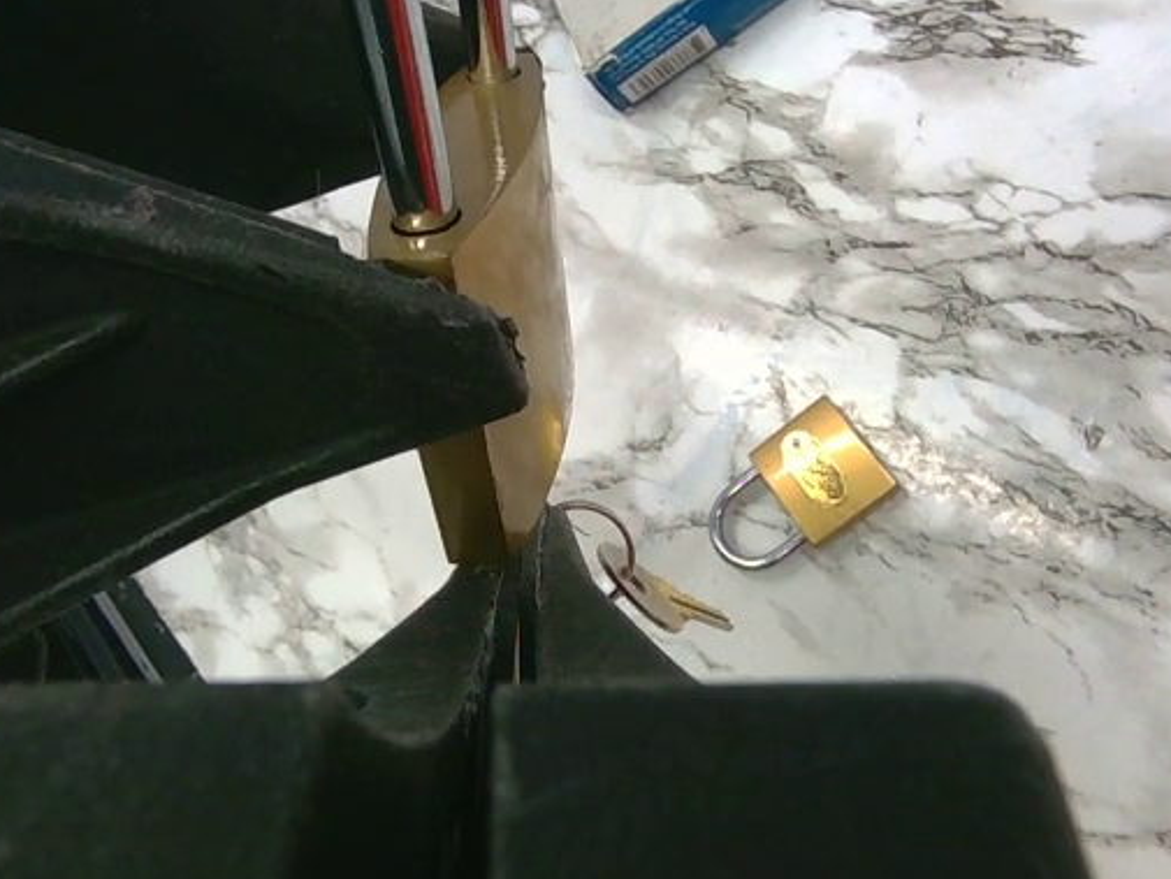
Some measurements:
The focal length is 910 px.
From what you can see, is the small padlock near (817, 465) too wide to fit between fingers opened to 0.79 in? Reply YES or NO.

YES

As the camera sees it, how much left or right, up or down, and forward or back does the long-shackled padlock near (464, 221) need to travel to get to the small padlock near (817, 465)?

right 3.4 in / down 1.4 in / forward 7.2 in

